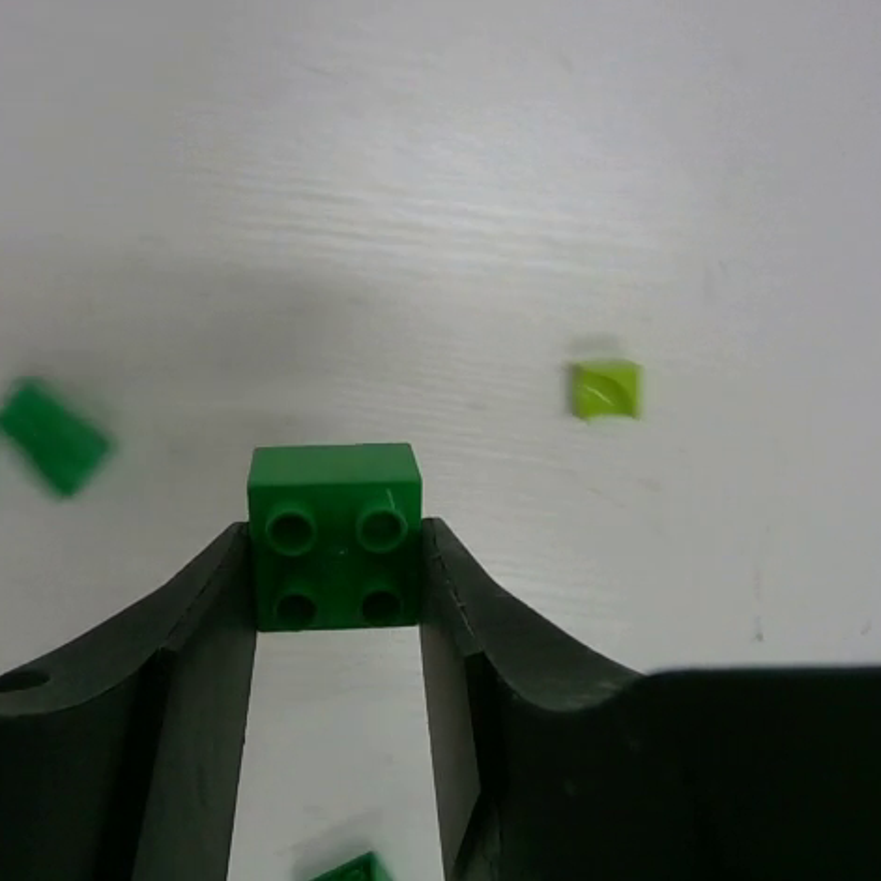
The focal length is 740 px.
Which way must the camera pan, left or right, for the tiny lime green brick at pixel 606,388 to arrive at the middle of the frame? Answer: Right
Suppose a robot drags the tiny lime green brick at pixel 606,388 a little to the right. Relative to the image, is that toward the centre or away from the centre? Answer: Away from the centre
